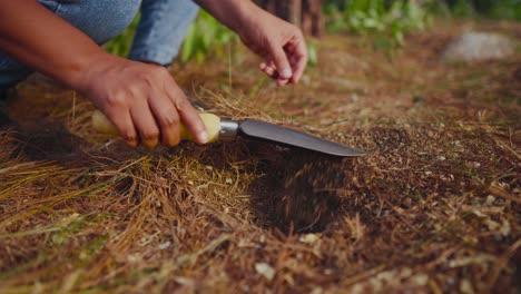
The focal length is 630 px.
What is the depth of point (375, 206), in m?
0.740
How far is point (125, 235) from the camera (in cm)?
70.7
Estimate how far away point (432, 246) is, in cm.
66.0
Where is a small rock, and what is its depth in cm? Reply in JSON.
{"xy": [479, 48], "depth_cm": 154.4}
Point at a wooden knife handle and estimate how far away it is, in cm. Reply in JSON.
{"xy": [184, 133], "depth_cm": 71.8}
